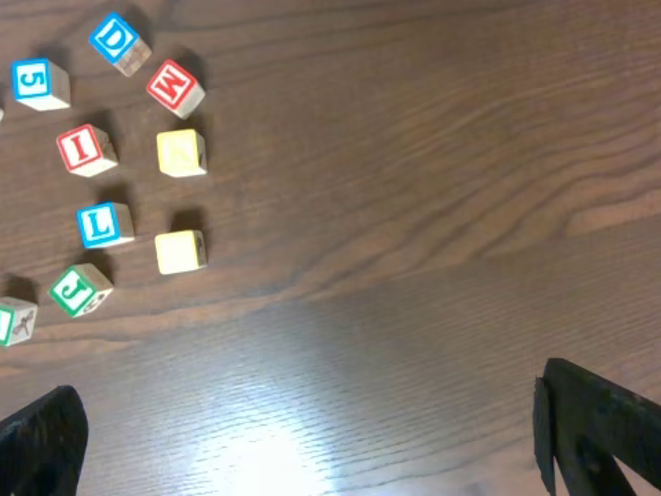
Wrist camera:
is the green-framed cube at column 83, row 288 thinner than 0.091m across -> yes
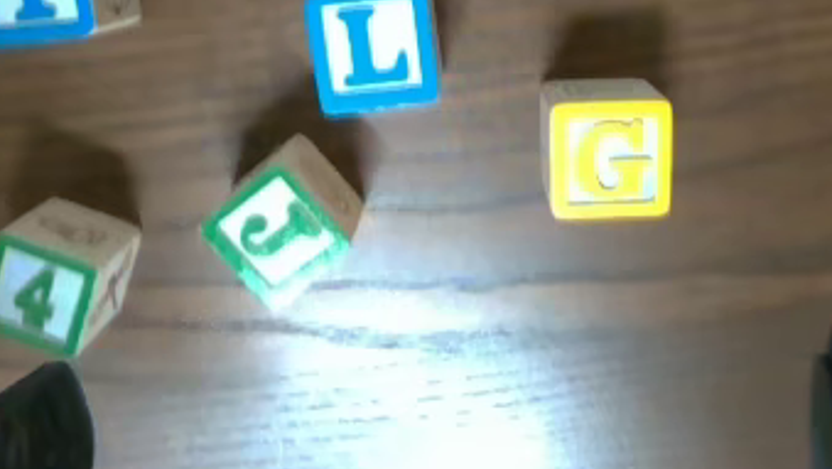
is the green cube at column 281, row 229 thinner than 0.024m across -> no
